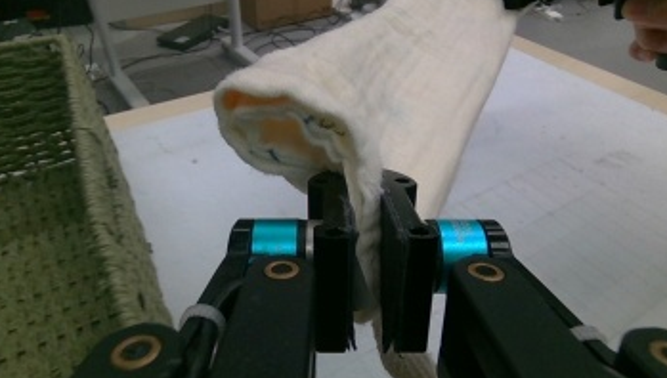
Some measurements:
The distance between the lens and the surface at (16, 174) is 35.5cm.
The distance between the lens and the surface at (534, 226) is 35.1cm.
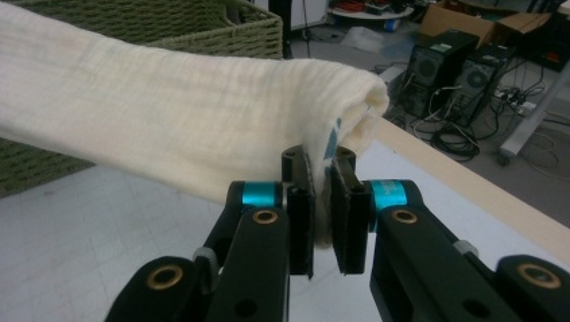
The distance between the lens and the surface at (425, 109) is 154.1cm.
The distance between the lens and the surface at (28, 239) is 26.7cm.
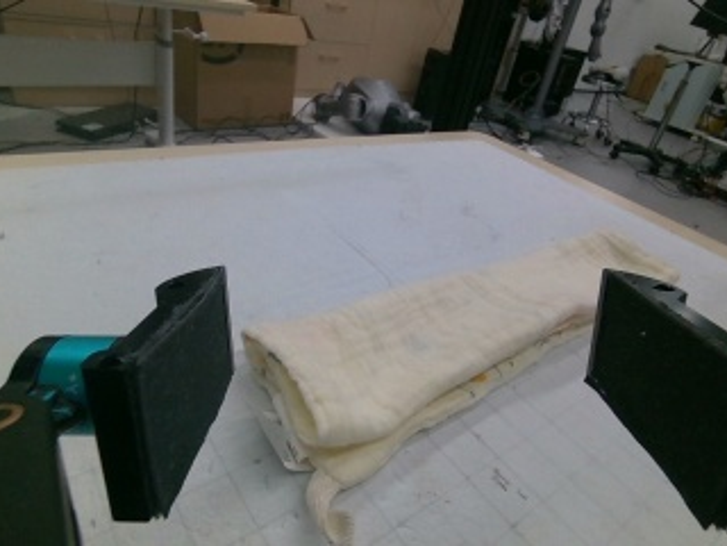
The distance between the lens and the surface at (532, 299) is 27.9cm.
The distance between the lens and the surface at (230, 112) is 235.2cm.
